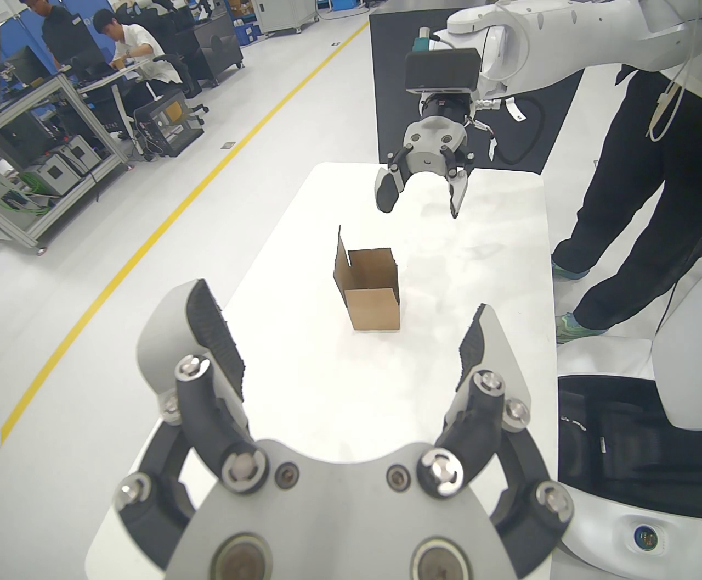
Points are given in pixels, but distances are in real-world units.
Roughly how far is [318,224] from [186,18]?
4560 mm

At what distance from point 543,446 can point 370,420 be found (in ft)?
0.743

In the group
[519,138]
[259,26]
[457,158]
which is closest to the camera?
[457,158]

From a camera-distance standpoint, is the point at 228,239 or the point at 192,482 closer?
the point at 192,482

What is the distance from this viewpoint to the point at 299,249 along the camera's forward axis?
0.603 m

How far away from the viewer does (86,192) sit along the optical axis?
8.030 ft

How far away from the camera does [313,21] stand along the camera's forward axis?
486.7cm

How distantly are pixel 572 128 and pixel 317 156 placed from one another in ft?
6.399

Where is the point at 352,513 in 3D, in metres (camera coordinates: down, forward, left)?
(0.043, 0.050, -0.002)

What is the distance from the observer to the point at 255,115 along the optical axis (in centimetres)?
272.2

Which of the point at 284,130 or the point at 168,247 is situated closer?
the point at 168,247

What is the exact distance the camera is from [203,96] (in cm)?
347.7

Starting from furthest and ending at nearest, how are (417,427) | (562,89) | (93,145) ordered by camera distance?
(93,145), (562,89), (417,427)

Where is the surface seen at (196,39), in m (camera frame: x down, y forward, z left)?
(-3.247, 3.091, 1.871)

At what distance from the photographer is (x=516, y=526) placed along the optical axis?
2.23 inches

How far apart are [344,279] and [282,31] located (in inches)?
262.53

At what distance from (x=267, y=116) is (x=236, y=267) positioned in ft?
6.632

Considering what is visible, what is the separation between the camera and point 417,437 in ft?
1.171

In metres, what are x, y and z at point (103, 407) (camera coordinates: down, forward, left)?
(0.543, 1.178, 1.143)

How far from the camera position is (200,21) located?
320.6 cm

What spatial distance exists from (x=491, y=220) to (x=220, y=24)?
4952mm

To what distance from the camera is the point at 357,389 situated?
1.344ft

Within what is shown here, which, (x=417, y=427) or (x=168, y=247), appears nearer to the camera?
(x=417, y=427)
